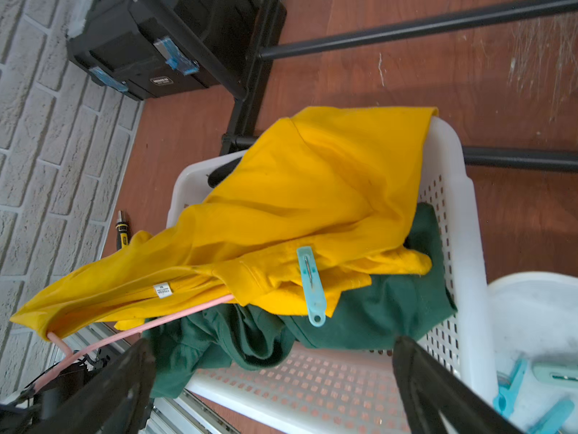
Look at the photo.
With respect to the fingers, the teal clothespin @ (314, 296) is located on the right.
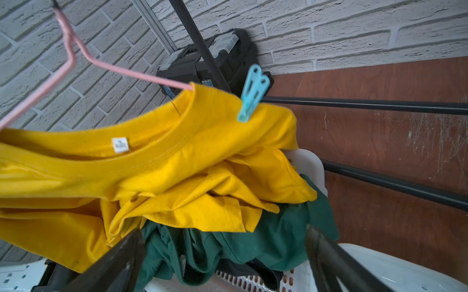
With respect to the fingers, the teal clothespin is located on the right.
